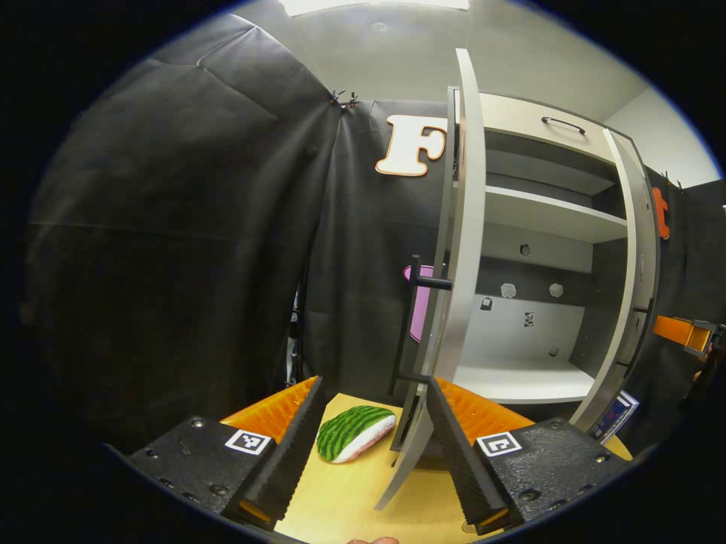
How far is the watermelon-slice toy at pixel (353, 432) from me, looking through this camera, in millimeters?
496 mm
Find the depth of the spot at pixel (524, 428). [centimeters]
5.8 cm
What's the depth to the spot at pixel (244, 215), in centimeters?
47.0 cm
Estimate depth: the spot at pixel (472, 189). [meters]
0.142 m
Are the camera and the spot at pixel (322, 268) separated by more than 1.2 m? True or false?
false
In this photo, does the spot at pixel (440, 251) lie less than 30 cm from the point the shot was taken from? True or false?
false
